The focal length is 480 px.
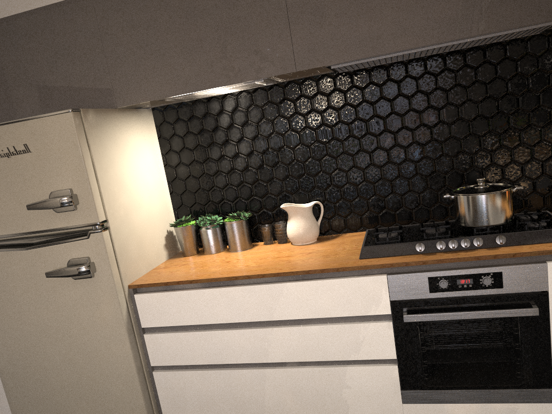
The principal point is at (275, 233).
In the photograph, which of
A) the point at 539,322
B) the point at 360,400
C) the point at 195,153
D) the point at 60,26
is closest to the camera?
the point at 539,322

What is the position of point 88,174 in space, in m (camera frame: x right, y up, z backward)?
(-0.81, 0.26, -2.07)

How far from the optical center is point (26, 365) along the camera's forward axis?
2405mm

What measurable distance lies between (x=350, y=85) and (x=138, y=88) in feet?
3.38

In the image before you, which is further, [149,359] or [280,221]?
[280,221]

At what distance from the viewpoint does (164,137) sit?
8.77 ft

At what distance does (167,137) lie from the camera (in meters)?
2.67

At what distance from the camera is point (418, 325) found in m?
1.96

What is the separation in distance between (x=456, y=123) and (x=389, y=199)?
48cm

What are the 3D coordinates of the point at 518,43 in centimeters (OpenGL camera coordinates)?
(109, 85, -215)

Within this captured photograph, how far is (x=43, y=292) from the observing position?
2258 mm

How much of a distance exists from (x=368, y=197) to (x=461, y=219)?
572 mm

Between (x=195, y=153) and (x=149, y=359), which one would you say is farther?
(x=195, y=153)

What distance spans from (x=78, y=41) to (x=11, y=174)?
2.35 feet

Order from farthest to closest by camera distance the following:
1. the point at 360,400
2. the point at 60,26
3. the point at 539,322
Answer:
the point at 60,26 > the point at 360,400 > the point at 539,322

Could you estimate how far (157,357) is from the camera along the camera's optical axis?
2325 mm

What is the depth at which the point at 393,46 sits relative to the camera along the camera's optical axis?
6.44ft

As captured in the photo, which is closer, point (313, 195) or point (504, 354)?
point (504, 354)

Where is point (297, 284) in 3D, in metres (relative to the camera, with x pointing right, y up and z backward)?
(0.09, -0.22, -2.05)

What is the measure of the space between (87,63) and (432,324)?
78.4 inches

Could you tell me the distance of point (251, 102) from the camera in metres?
2.51

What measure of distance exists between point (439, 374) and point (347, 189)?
1.01 m

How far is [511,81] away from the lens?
2.19 m
